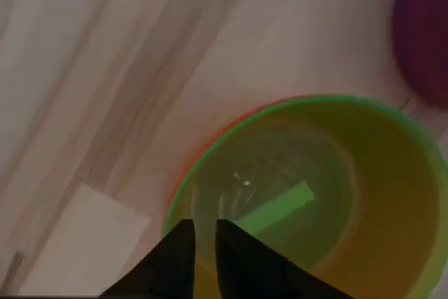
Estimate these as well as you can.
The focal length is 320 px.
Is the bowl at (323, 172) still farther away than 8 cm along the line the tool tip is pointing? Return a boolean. false
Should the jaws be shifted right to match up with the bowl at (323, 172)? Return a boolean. true
